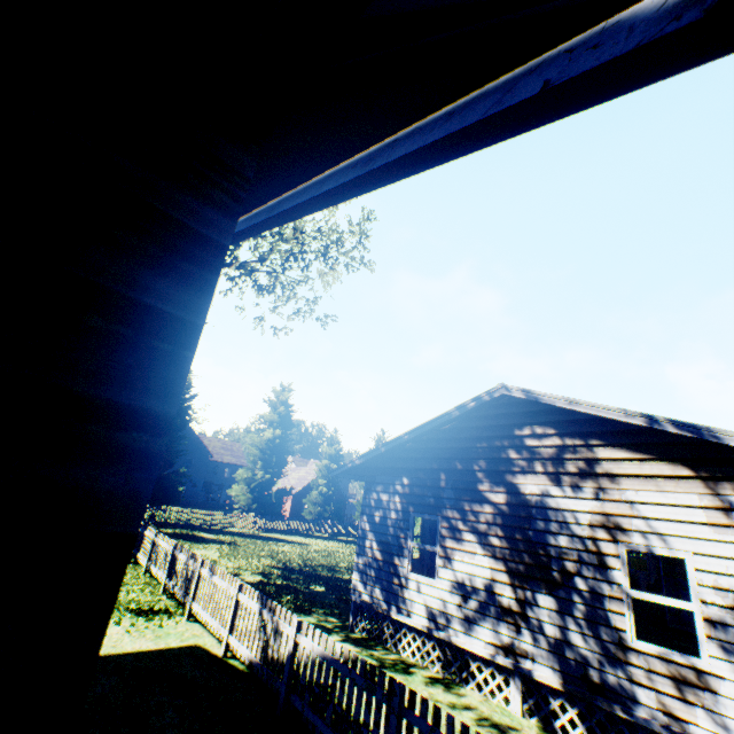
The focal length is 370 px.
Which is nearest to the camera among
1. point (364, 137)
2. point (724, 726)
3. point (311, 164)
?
point (364, 137)

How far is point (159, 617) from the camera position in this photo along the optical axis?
30.6ft

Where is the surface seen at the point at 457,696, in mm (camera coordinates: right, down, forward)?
(1845, 6756, 7520)

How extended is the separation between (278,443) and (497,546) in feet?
94.0

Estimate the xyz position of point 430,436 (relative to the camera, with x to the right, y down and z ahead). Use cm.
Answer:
(186, 202, 1070)

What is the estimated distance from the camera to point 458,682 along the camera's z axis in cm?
811

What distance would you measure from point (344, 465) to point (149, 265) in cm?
1181

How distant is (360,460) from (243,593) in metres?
4.88

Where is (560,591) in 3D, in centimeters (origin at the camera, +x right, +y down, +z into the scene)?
(376, 437, 715)

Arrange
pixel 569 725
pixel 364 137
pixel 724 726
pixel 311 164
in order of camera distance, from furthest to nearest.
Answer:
pixel 569 725, pixel 724 726, pixel 311 164, pixel 364 137

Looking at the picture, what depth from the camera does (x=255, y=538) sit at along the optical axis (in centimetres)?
2644

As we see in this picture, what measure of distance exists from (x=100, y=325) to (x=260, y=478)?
1411 inches

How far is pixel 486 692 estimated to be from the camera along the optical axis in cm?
758

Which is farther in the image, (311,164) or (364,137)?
(311,164)

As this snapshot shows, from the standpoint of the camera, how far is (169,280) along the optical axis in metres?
0.91

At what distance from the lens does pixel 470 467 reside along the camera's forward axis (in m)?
9.43

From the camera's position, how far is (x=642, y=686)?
5.91 m

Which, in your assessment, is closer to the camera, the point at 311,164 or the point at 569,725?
the point at 311,164

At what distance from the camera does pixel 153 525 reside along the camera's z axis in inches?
1025

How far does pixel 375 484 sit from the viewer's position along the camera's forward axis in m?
11.7

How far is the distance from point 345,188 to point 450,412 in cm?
862

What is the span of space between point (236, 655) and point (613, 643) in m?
7.40
